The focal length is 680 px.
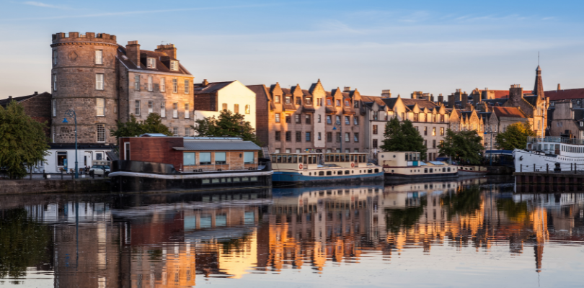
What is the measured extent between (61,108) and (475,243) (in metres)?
58.9

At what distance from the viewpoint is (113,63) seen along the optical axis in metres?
78.8

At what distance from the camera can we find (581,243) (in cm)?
3017

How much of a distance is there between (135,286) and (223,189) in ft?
138

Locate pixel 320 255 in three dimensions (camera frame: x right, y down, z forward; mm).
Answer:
(1125, 4427, 26859)

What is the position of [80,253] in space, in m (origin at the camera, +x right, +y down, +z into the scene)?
(-8.38, 4.35, 26.94)

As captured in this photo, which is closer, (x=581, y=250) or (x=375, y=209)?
(x=581, y=250)

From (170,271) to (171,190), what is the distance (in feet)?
116

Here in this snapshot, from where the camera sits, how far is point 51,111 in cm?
7988

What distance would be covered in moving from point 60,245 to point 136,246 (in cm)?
337

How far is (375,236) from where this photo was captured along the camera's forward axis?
32562mm

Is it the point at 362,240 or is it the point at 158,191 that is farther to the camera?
the point at 158,191

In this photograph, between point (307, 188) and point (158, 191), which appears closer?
point (158, 191)

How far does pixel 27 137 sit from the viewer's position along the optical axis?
57938 mm

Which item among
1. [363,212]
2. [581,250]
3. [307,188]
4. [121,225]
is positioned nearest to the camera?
[581,250]

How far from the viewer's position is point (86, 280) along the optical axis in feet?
72.0

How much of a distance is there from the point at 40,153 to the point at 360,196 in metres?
28.1

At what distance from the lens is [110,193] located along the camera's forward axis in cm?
5862

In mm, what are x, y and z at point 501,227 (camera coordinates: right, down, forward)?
(11075, 4441, 35969)

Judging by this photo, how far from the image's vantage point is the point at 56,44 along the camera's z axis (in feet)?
253

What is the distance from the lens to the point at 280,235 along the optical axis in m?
33.1

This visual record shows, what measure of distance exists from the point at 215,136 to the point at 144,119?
9.72 metres

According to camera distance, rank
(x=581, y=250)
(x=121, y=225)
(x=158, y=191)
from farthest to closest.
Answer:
(x=158, y=191)
(x=121, y=225)
(x=581, y=250)
